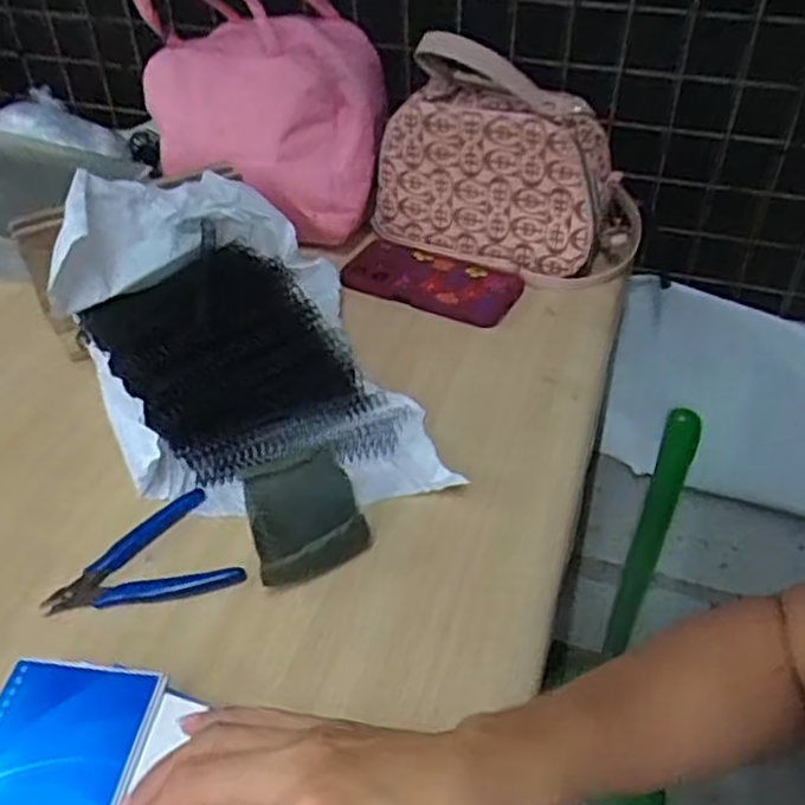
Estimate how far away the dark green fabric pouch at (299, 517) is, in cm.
52.7
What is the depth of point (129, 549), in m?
0.508
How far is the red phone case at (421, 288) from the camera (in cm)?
73.7
